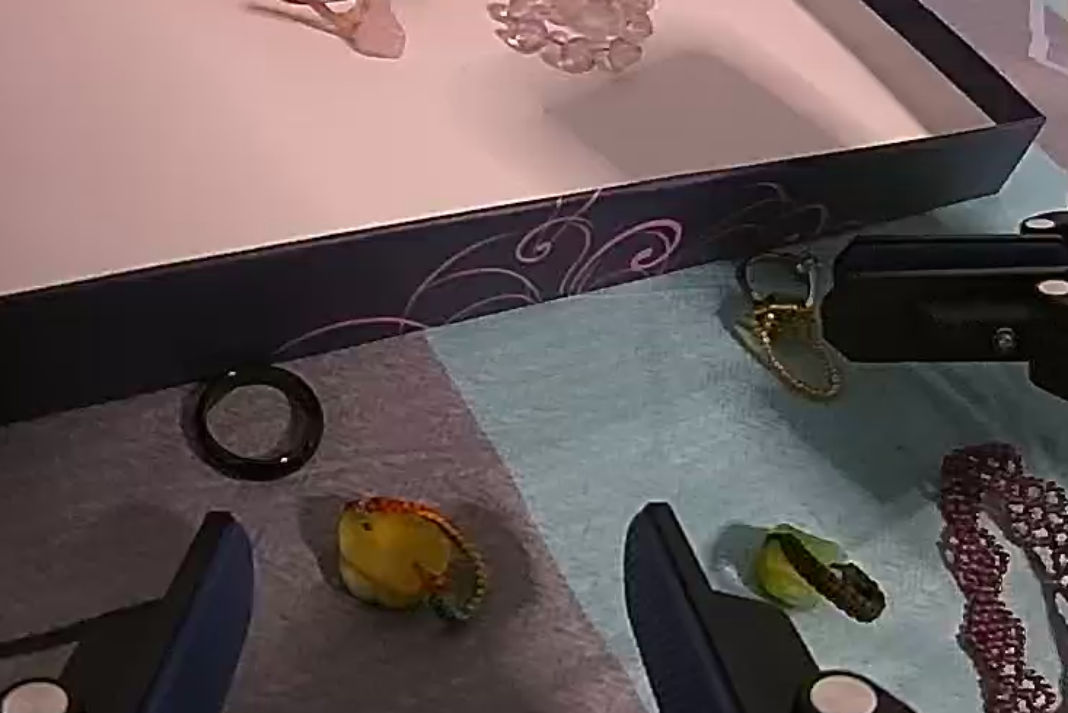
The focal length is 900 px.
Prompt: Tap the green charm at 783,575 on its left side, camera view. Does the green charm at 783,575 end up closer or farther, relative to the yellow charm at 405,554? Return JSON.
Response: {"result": "farther"}

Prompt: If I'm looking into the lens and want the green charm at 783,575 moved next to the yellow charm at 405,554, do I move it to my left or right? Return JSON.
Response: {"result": "right"}

